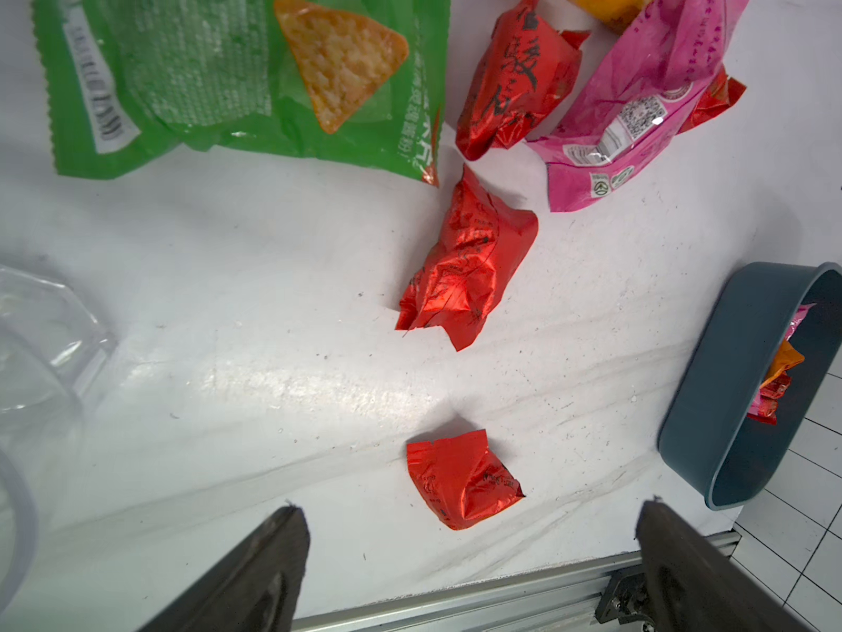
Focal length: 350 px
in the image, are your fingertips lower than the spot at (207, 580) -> No.
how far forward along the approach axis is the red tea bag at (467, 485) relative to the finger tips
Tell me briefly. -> Looks like 9.3 cm.
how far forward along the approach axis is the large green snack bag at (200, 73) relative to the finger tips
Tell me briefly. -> Looks like 6.6 cm.
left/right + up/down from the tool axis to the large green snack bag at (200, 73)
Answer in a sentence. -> The offset is 7.8 cm to the left and 10.1 cm up.
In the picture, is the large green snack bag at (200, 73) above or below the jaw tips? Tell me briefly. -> The large green snack bag at (200, 73) appears above the jaw tips in the picture.
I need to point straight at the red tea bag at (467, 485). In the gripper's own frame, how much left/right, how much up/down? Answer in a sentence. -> The in-plane displacement from the gripper axis to the red tea bag at (467, 485) amounts to 0.8 cm to the right and 10.4 cm down.
